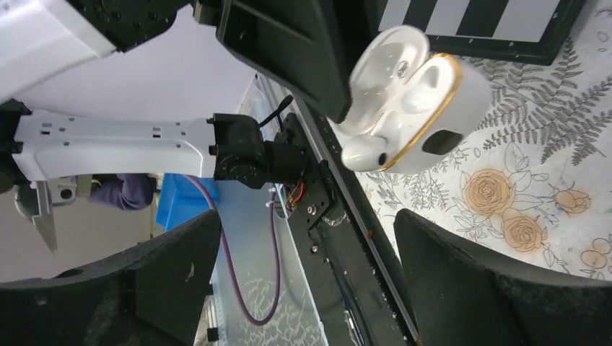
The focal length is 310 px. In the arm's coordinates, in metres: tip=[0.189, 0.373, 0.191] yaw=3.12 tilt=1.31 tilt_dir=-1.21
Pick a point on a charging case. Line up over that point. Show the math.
Charging case: at (421, 96)
Going straight down, the gripper lands at: (497, 228)
Error right in the image ≈ 0.060 m (as if seen from straight overhead; perspective puts the point's pixel left of the landing spot)
Error up in the image ≈ 0.039 m
Image right, in the arm's axes = (cos(yaw), sin(yaw)) = (cos(3.12), sin(3.12)) = (-1.000, 0.022)
Image up, in the arm's axes = (-sin(yaw), cos(yaw)) = (-0.022, -1.000)
Move = error right × image right + error up × image up = 0.060 × (-1.000, 0.022) + 0.039 × (-0.022, -1.000) = (-0.061, -0.038) m
New position = tip + move = (0.189, 0.373) + (-0.061, -0.038) = (0.128, 0.335) m
Length of the move = √((-0.061)² + (-0.038)²) = 0.072 m
Lined up before moving (within 0.02 m)? 0.072 ≥ 0.02, so no
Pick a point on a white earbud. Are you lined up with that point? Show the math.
White earbud: at (364, 151)
Going straight down, the gripper lands at: (497, 228)
Error right in the image ≈ 0.040 m (as if seen from straight overhead; perspective puts the point's pixel left of the landing spot)
Error up in the image ≈ 0.021 m
Image right, in the arm's axes = (cos(yaw), sin(yaw)) = (cos(3.12), sin(3.12)) = (-1.000, 0.022)
Image up, in the arm's axes = (-sin(yaw), cos(yaw)) = (-0.022, -1.000)
Move = error right × image right + error up × image up = 0.040 × (-1.000, 0.022) + 0.021 × (-0.022, -1.000) = (-0.040, -0.020) m
New position = tip + move = (0.189, 0.373) + (-0.040, -0.020) = (0.149, 0.353) m
Length of the move = √((-0.040)² + (-0.020)²) = 0.045 m
Lined up (within 0.02 m)? 0.045 ≥ 0.02, so no
